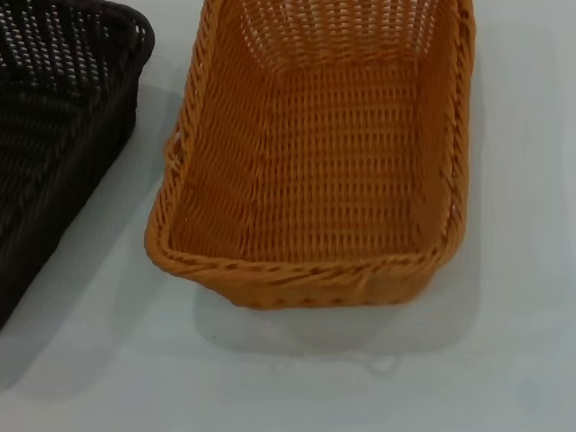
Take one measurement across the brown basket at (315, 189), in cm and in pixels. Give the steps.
Real size: about 19.2 cm
Edges: (179, 118), (467, 130)
Size in the image = sqrt((467 - 179)^2 + (130 - 118)^2) = 288 px
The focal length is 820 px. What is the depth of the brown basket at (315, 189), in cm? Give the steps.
Distance = focal length * real size / size in the image = 820 * 19.2 / 288 = 54.7 cm
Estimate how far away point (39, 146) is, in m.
0.68
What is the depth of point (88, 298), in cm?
59.5
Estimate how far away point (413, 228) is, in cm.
57.0
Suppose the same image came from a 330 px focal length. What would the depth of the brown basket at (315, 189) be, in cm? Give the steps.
Distance = focal length * real size / size in the image = 330 * 19.2 / 288 = 22.0 cm
